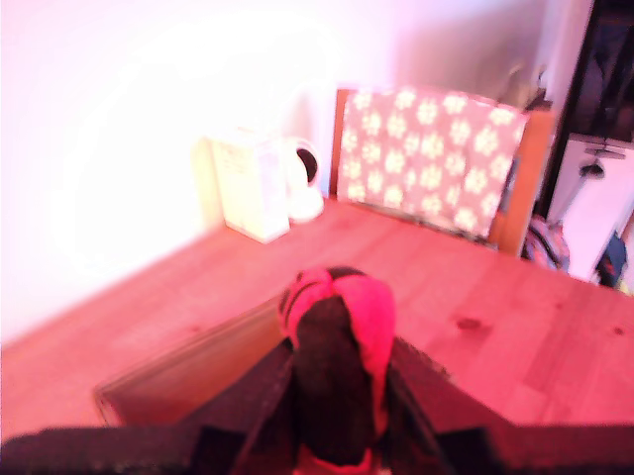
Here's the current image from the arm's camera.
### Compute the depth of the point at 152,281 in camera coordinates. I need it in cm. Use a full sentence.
The camera is separated from the point at 152,281 by 59.3 centimeters.

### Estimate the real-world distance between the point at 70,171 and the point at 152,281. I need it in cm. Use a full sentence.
A straight line from the point at 70,171 to the point at 152,281 would be 16.7 centimeters long.

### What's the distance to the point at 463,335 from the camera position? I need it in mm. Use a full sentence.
The point at 463,335 has a depth from the camera of 482 millimeters.

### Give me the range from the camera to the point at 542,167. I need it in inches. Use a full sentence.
From the viewpoint of this photo, the point at 542,167 is 23.2 inches away.

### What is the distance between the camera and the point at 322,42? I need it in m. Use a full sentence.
The camera is separated from the point at 322,42 by 0.756 meters.

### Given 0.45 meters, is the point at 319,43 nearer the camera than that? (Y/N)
N.

